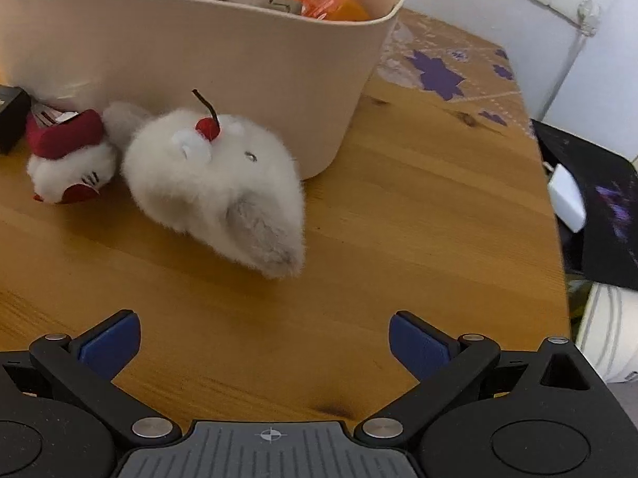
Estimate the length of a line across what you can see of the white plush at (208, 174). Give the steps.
Physical span ~ 8.6 cm
Edge pixels: (133, 135), (304, 223)
Span in pixels = sqrt((304 - 133)**2 + (223 - 135)**2) = 192 px
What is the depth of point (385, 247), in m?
0.219
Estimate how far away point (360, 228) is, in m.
0.224
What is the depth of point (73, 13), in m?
0.151
